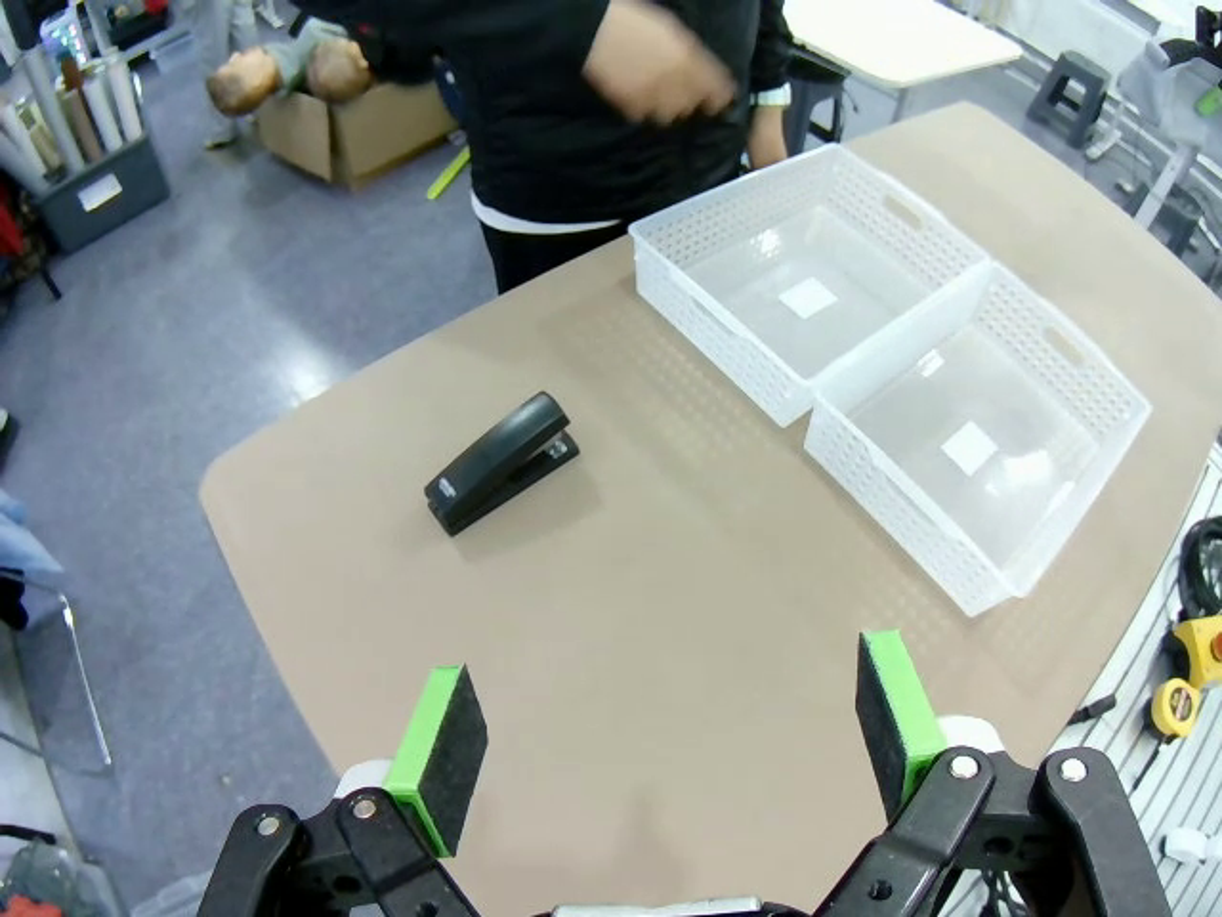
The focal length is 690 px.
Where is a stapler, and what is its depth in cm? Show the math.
Position in the image: (501, 465)
Edge pixels: (430, 507), (567, 417)
Span in the image = sqrt((567 - 430)**2 + (507 - 417)**2) = 164 px
Physical span ~ 11.5 cm
Depth = focal length * physical span / span in the image = 690 * 11.5 / 164 = 48.4 cm
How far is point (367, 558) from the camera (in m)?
0.482
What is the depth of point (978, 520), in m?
0.518
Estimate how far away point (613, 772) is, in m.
0.414
